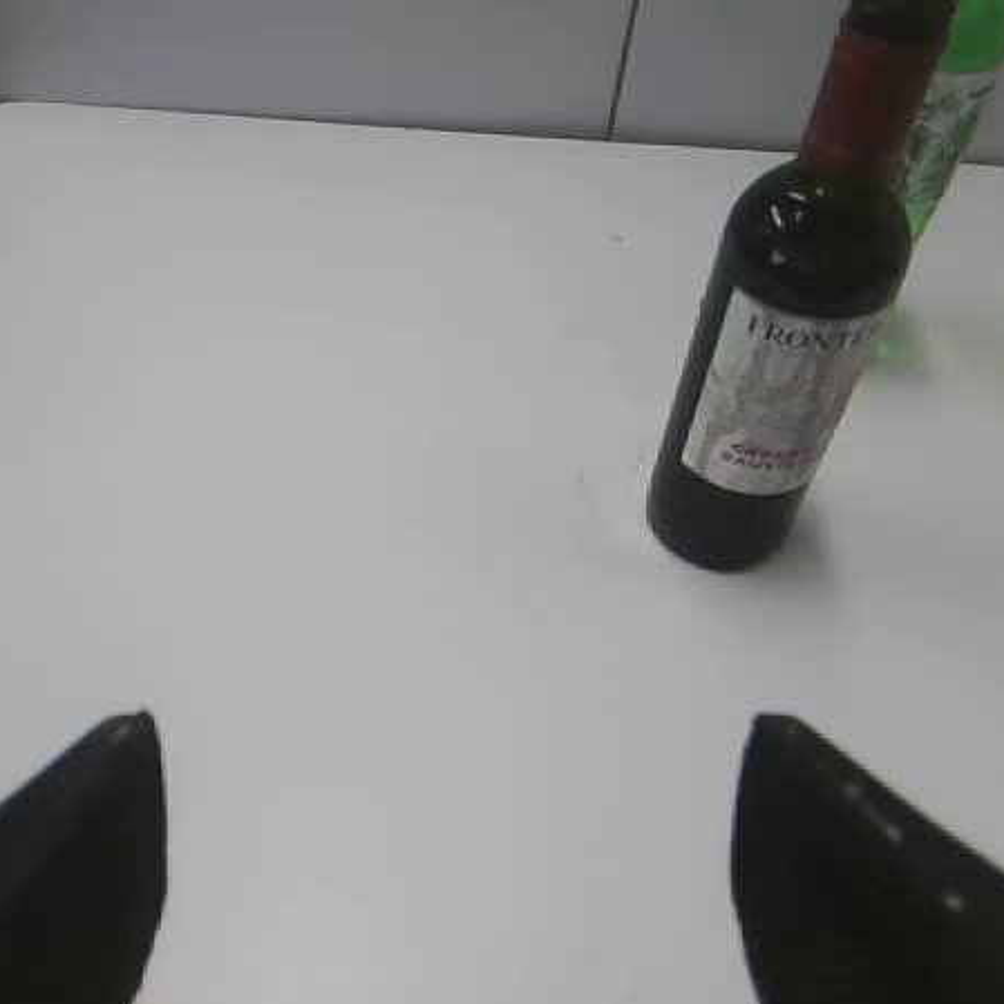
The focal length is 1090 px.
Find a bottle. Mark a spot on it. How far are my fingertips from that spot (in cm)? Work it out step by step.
Where the fingertips would meet: at (449, 801), depth ≈ 12.0 cm
Bottle: at (812, 258), depth ≈ 34.4 cm
Ahead = object depth − fingertip depth = 34.4 − 12.0 = 22.4 cm
Right of the fingertips ≈ 11.7 cm
Down from the fingertips ≈ -10.9 cm
Straight-line distance = √(ahead² + right² + down²) = √(22.4² + 11.7² + (-10.9)²) = 27.5 cm
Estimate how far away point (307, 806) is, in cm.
38.0
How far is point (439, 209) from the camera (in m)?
0.652
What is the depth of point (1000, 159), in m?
0.724
